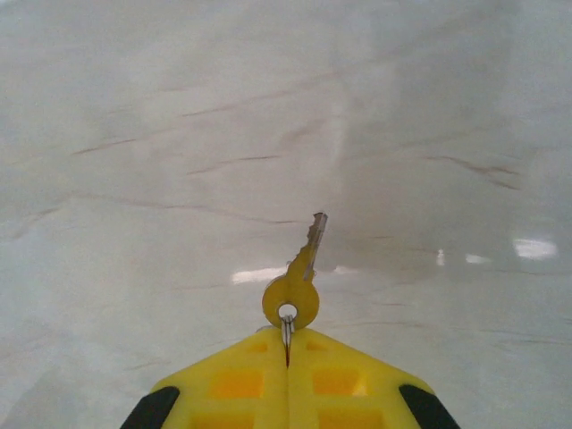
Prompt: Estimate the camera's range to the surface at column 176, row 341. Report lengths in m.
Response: 0.152

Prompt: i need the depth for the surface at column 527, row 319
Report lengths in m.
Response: 0.094

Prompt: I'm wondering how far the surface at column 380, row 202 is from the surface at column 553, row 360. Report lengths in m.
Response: 0.065

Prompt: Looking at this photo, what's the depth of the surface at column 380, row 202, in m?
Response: 0.095

